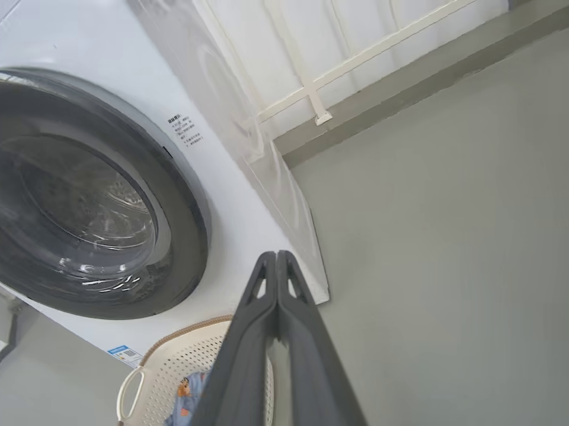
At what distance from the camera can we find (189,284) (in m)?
0.51

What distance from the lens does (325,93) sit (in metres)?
1.30

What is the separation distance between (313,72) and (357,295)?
92.9 centimetres

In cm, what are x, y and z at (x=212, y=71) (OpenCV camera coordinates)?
(-13.0, -25.6, 52.0)

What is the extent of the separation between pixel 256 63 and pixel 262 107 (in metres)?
0.17

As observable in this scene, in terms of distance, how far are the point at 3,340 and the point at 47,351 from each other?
548mm

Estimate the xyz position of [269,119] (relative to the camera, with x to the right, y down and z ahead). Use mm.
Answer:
(-65, -407, 1277)

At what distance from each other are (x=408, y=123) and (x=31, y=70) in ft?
3.37

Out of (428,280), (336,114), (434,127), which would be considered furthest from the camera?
(336,114)

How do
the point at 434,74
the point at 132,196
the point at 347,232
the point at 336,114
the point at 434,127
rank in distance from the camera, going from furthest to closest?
the point at 336,114 > the point at 434,74 > the point at 434,127 > the point at 347,232 > the point at 132,196

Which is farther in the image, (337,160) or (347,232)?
(337,160)

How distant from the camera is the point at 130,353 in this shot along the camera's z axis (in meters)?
0.70

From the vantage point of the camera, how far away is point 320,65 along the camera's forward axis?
1.18 m

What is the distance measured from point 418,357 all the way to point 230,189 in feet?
1.33

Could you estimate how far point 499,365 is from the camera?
16.73 inches

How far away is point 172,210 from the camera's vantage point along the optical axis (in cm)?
41.9

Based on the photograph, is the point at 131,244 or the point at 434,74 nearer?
the point at 131,244

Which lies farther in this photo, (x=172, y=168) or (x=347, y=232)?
(x=347, y=232)

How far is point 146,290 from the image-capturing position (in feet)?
1.73

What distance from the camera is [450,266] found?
57.5 centimetres

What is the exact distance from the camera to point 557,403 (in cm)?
36.4

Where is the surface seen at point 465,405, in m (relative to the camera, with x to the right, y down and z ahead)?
(0.249, 0.265, 0.409)

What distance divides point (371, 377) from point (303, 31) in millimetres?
1139
